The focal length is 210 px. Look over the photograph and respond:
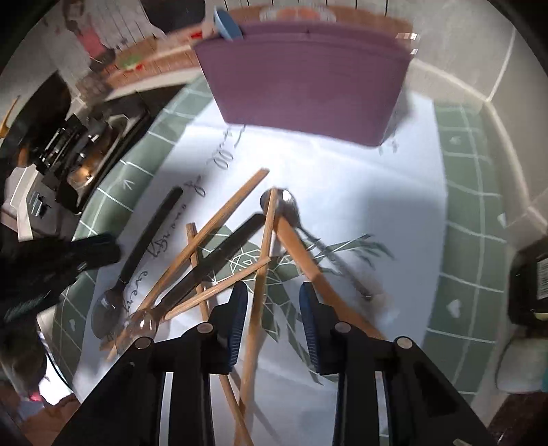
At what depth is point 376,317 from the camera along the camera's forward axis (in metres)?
0.123

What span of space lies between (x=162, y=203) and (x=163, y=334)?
12.5 centimetres

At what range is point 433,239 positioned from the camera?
0.464 ft

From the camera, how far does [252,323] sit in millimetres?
136

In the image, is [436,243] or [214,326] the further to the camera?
[436,243]

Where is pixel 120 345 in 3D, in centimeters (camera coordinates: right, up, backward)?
(-14.0, -10.3, -13.5)

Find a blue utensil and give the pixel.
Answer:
[227,24]

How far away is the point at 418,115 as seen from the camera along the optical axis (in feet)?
0.636

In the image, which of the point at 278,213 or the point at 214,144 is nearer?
the point at 278,213

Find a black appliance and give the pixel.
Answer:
(530, 284)

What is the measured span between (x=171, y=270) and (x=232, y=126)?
0.543 feet

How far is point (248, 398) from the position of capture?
11.6 cm

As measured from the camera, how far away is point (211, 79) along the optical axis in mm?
159

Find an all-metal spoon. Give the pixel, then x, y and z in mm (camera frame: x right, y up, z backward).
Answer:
[287,207], at (12, 20, -170)

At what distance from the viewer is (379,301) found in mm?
122

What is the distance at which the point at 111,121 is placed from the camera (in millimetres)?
283

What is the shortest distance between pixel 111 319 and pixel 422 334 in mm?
275

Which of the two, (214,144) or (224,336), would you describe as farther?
(214,144)

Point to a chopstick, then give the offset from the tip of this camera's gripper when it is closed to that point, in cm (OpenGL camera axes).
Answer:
(261, 260), offset (-0.9, 1.7, -2.2)

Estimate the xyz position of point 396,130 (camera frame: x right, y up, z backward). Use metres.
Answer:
(0.139, 0.116, -0.187)

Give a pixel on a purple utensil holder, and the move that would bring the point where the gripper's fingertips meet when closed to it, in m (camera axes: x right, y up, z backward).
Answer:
(304, 82), offset (0.025, 0.160, -0.010)

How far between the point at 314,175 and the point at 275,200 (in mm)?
43
